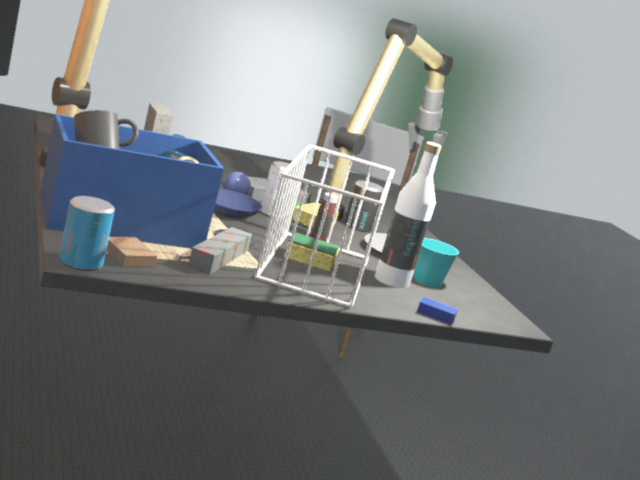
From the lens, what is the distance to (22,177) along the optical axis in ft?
15.479

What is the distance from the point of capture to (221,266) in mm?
1772

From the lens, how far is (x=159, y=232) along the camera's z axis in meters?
1.797

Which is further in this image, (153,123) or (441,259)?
(153,123)

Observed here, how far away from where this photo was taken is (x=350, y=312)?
5.690 feet

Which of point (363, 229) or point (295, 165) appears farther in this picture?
point (363, 229)

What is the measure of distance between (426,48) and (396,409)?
1439 mm

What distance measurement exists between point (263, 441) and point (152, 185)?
1.336 meters

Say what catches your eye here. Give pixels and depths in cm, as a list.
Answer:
- bottle [328,217]: 209.6 cm
- sponge [305,250]: 192.0 cm

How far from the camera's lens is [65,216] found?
172.5 centimetres

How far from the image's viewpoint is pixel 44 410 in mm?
2712

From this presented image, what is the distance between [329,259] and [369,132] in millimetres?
1981

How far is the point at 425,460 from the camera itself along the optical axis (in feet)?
9.964

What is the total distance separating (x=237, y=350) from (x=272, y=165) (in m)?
1.419

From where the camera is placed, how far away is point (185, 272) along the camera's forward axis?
67.03 inches

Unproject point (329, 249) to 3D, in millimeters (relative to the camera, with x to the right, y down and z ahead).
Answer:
(19, 19, 1929)

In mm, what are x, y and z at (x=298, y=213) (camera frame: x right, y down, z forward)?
(-39, -48, 1719)

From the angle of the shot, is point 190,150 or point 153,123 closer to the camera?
point 190,150
